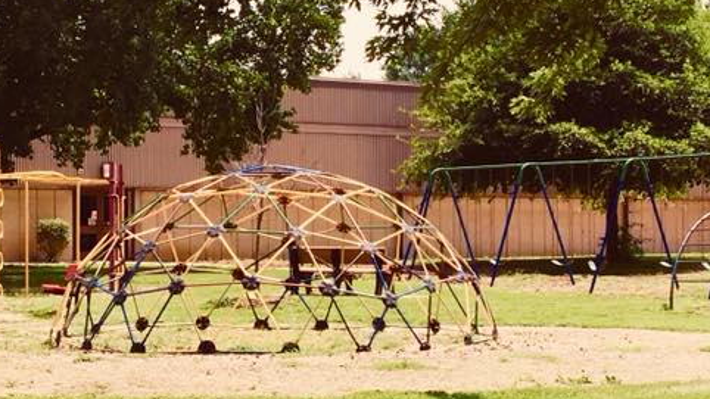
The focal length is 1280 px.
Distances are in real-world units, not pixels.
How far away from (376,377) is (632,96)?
2235 centimetres

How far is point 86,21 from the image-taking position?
2593 centimetres

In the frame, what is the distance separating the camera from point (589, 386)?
11702 millimetres

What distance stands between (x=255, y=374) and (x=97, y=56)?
14.4 m

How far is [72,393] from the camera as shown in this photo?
1114cm

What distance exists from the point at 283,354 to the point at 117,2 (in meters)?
7.98

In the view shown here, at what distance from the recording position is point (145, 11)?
7442 mm

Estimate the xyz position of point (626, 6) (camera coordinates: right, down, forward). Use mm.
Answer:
(6515, -4630, 31336)

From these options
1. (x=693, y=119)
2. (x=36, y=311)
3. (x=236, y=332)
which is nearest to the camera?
(x=236, y=332)

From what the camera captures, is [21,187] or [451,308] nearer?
[451,308]

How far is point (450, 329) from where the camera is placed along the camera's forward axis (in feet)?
56.1

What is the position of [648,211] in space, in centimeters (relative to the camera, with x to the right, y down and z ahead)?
(1043, 43, 4619)

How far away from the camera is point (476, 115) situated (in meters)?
34.4

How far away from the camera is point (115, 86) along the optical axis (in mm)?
26013

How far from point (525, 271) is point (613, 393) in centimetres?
2259

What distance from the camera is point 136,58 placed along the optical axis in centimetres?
2590

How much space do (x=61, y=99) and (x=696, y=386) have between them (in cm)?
1756

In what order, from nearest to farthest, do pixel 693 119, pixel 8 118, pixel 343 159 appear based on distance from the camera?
pixel 8 118, pixel 693 119, pixel 343 159

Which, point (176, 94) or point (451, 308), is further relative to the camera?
point (176, 94)

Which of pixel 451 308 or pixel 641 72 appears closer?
pixel 451 308

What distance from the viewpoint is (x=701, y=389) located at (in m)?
11.4

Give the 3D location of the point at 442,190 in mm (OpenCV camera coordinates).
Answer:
(2701, -268, 39881)

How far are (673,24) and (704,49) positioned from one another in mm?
1572
